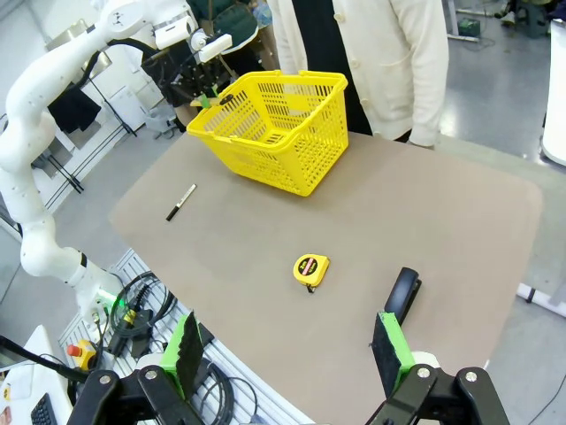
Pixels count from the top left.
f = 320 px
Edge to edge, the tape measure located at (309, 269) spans 58 millimetres.
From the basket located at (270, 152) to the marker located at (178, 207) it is 494 millimetres.
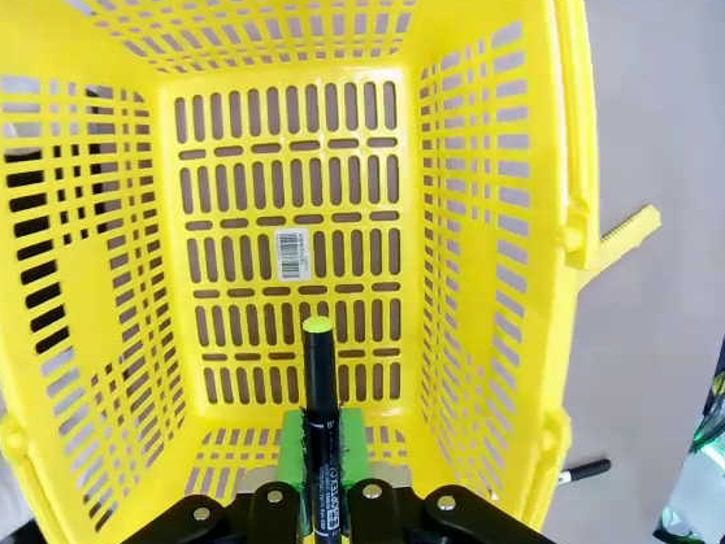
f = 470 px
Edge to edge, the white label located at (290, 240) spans 24 millimetres.
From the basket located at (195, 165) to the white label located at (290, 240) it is 91 millimetres.
